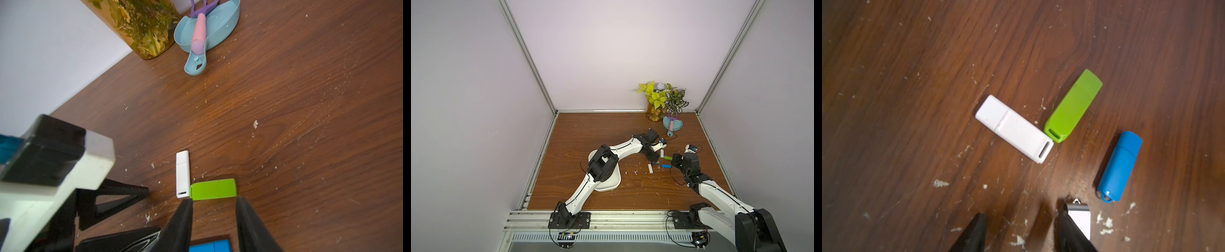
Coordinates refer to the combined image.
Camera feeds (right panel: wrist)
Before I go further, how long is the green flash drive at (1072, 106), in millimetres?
That's around 60 millimetres.
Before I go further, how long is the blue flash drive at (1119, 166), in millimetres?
That's around 57 millimetres.
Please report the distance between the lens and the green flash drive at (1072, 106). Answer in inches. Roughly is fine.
Depth: 4 inches.
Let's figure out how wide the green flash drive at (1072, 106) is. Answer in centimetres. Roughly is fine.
Probably around 2 centimetres.
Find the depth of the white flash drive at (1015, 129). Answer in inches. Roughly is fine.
Roughly 4 inches from the viewpoint.
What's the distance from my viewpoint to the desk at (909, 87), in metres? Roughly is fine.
About 0.10 metres from the camera.
